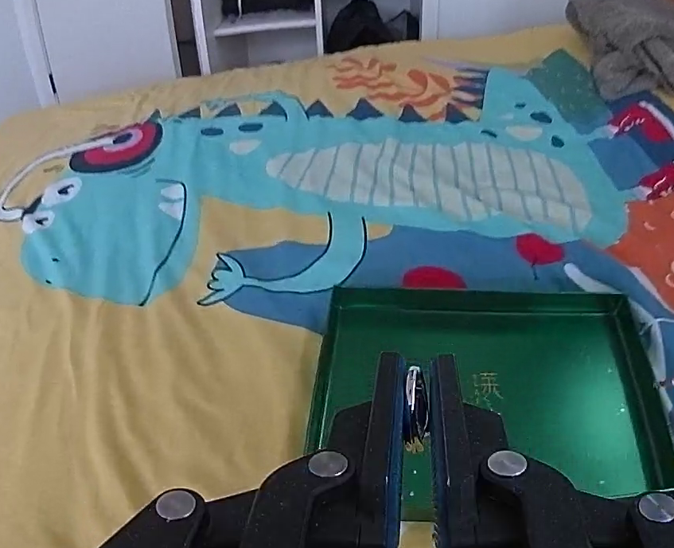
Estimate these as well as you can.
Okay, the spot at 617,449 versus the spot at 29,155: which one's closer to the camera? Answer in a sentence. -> The spot at 617,449 is nearer.
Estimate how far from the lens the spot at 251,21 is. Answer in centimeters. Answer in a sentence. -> Its depth is about 146.2 cm.
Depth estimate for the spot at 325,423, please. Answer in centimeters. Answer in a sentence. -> I'd say 40.1 cm.
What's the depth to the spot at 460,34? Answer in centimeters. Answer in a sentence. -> I'd say 136.0 cm.
